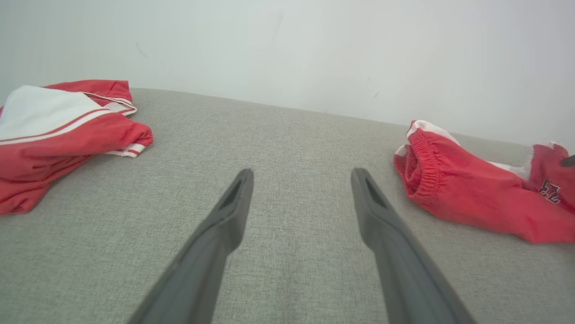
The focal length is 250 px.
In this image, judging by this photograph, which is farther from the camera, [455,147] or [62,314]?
[455,147]

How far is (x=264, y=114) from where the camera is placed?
42.1 centimetres

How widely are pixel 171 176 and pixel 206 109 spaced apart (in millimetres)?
175

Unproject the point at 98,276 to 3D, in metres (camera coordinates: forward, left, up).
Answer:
(0.180, 0.138, -0.084)

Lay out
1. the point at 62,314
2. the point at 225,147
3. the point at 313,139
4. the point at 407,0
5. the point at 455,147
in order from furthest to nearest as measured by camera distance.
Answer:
the point at 407,0 > the point at 313,139 > the point at 225,147 > the point at 455,147 > the point at 62,314

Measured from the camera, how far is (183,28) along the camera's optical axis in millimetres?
578

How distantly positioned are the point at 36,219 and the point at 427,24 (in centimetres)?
72.7

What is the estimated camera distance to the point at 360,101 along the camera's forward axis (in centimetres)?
64.8

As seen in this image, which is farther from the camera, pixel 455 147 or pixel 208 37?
pixel 208 37

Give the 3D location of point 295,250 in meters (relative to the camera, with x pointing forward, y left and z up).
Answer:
(0.210, -0.007, -0.077)

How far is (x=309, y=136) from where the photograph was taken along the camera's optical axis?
1.203 ft

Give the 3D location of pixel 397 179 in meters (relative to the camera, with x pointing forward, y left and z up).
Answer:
(0.305, -0.141, -0.022)

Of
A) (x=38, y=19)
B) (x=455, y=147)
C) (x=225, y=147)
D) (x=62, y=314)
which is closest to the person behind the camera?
(x=62, y=314)

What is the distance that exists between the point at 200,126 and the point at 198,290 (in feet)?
1.053

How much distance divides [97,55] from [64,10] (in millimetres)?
107

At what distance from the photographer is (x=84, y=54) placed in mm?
620

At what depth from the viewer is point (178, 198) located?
0.787 feet

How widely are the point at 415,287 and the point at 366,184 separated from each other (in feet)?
0.140

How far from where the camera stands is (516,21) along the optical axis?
0.524 meters

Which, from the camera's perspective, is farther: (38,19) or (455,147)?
(38,19)

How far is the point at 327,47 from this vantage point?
1.910 ft

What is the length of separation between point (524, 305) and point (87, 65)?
3.006ft

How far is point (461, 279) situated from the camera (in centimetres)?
20.6
